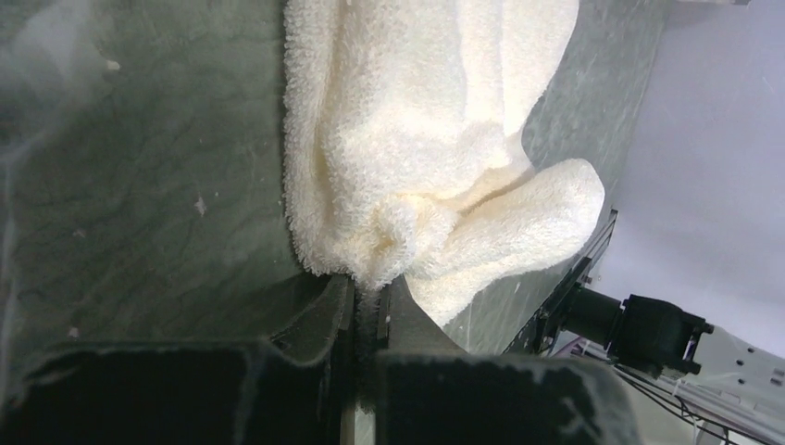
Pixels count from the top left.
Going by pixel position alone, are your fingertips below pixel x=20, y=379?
No.
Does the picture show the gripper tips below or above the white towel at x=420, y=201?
In the picture, the gripper tips are below the white towel at x=420, y=201.
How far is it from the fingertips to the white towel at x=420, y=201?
About 32mm from the white towel at x=420, y=201.
